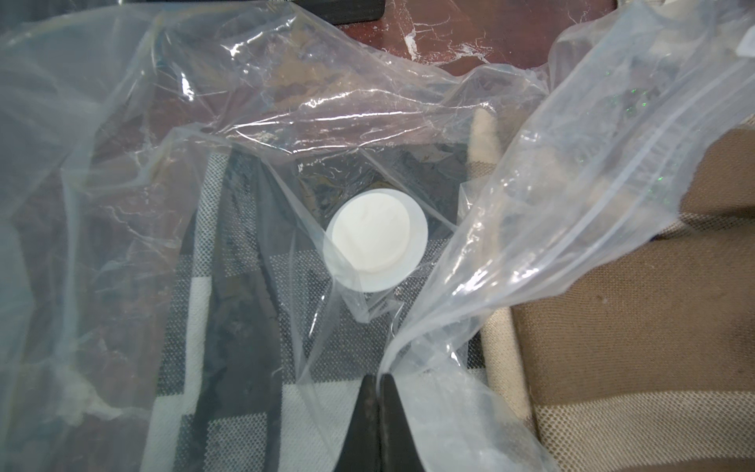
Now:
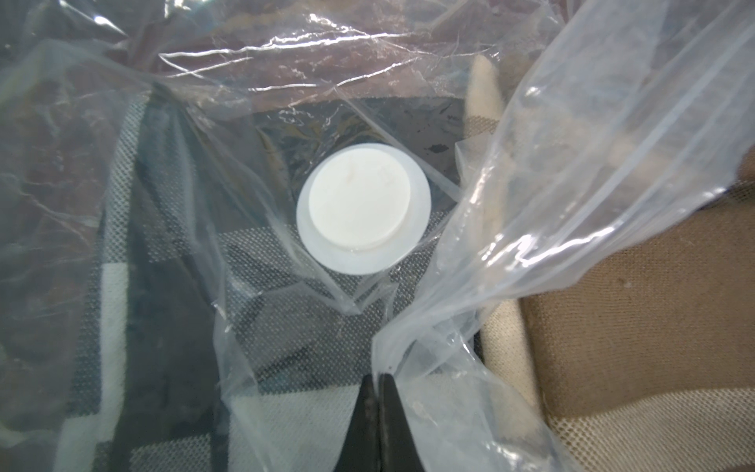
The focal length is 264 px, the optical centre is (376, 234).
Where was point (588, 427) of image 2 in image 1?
[564, 413]
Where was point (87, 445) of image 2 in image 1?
[174, 417]
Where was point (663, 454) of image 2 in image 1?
[632, 441]
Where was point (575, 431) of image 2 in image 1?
[554, 416]
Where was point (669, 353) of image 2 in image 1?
[640, 358]
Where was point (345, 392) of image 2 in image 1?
hidden
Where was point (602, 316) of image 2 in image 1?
[581, 326]
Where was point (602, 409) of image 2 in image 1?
[578, 401]
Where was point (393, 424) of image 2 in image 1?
on the gripper
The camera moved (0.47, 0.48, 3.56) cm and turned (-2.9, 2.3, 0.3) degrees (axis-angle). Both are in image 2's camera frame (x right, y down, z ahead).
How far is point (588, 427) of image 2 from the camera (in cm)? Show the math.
Same point in image 1: (564, 413)
Lens distortion: small, but non-square pixels can throw off triangulation
Estimated depth ≈ 11.1 cm
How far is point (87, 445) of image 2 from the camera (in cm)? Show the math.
Same point in image 1: (174, 417)
Lens distortion: small, but non-square pixels can throw off triangulation
Estimated depth ≈ 11.5 cm
